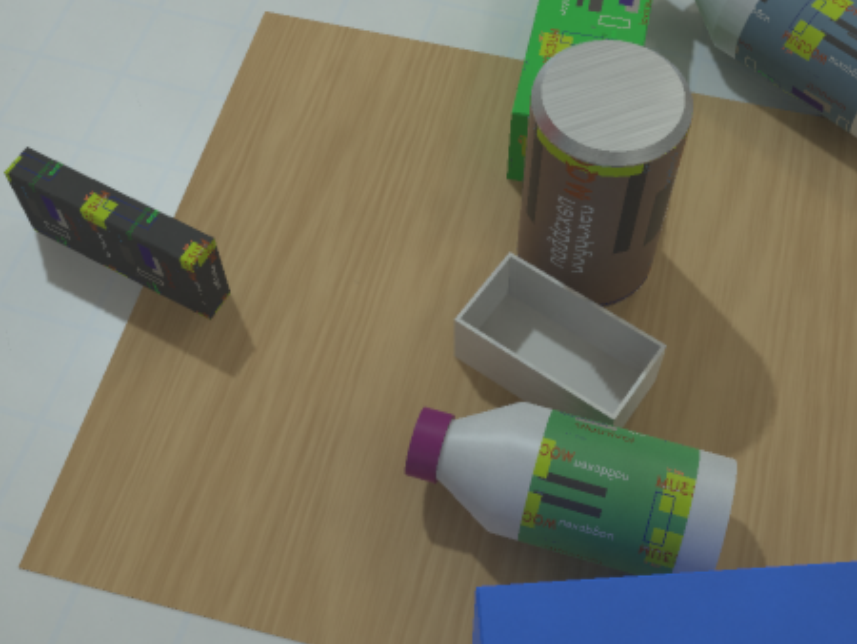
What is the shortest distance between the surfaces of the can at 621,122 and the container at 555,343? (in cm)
0.6
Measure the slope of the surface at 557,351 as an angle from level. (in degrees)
0
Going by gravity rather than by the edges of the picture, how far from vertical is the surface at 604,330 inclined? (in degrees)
0
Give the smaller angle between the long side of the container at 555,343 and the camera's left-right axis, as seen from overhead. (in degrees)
36
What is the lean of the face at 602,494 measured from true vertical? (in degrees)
67
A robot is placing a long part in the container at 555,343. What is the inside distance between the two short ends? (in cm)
7.9
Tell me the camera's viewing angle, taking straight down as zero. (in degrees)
29
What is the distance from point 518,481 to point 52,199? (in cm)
25.2
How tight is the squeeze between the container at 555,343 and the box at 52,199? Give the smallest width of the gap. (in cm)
11.3
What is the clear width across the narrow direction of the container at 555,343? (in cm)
4.0
